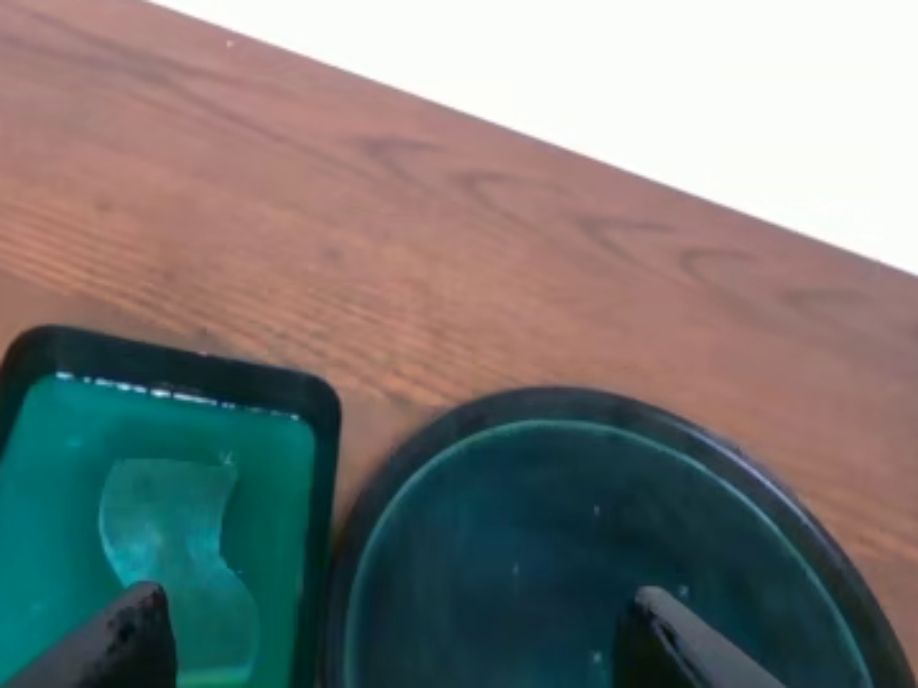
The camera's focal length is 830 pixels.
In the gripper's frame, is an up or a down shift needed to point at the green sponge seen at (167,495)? Down.
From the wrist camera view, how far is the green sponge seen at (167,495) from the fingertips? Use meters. 0.386 m.
